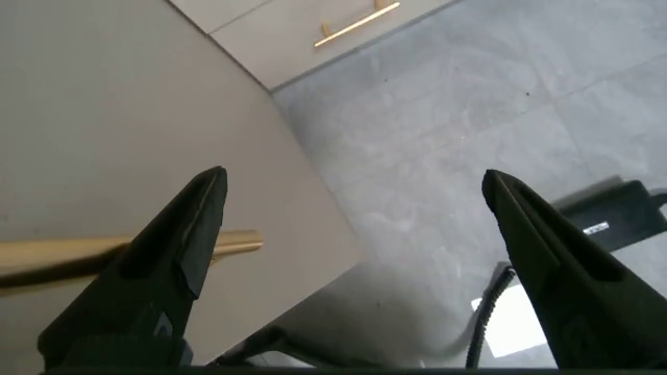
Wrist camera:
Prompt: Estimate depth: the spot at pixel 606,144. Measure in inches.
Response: I'd estimate 24.7 in.

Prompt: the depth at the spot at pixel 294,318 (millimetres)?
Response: It's about 748 mm away.

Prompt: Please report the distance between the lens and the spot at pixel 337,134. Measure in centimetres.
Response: It's about 76.7 cm away.

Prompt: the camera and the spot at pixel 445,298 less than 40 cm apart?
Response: no

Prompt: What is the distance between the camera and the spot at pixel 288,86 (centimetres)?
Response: It's about 80.1 cm away.

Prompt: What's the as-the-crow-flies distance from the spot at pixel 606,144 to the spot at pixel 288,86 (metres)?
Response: I get 0.657 m.

